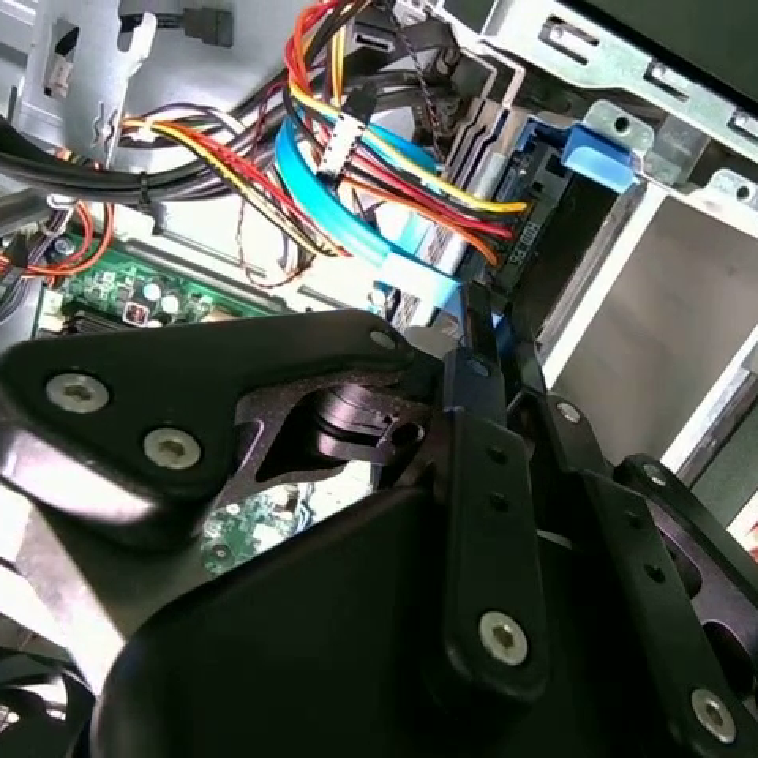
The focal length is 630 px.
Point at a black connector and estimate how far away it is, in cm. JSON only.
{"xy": [209, 24], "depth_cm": 26.3}
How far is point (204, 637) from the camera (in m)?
0.059
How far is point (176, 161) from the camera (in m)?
0.282
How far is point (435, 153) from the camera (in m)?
0.258
